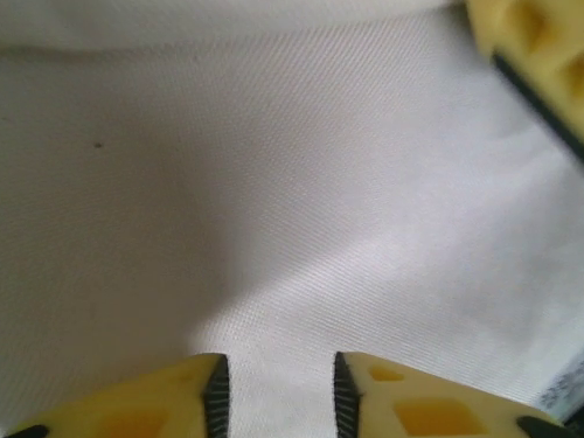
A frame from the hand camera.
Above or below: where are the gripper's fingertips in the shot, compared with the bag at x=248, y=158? In the shot, the gripper's fingertips are below the bag at x=248, y=158.
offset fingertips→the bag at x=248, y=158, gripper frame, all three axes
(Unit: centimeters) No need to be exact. 1 cm to the left, 4 cm up and 2 cm forward in the gripper frame.
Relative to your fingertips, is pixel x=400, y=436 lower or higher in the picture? In the picture, pixel x=400, y=436 appears lower than the fingertips.
